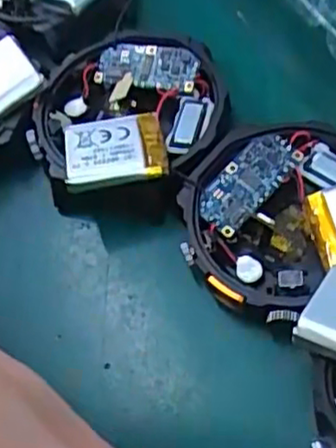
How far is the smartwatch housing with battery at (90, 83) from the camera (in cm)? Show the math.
Edges: (31, 110), (230, 110)
Physical size ≈ 5.1 cm
Apparent size = 230 - 31 = 199 px
Focal length ≈ 660 px
Depth = focal length · physical size / apparent size = 660 · 5.1 / 199 = 16.9 cm
